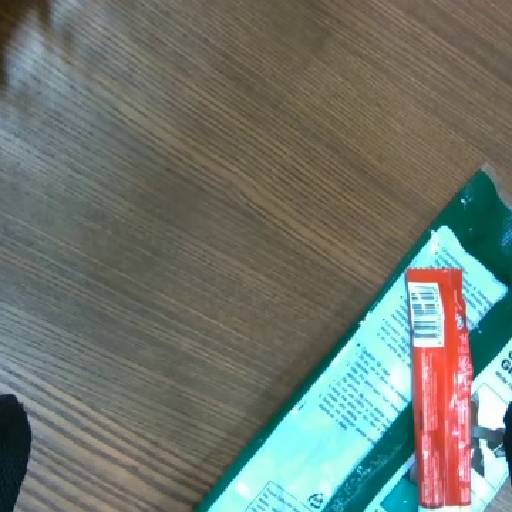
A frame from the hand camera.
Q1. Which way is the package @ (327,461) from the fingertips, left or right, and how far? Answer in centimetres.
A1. Should be 2.9 centimetres to the right.

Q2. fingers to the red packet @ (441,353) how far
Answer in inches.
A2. Approximately 6.2 inches.

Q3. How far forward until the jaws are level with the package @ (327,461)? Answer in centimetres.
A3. 9.2 centimetres ahead.

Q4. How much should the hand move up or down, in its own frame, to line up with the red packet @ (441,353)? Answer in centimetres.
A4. It's 7.1 centimetres down in the gripper's frame.

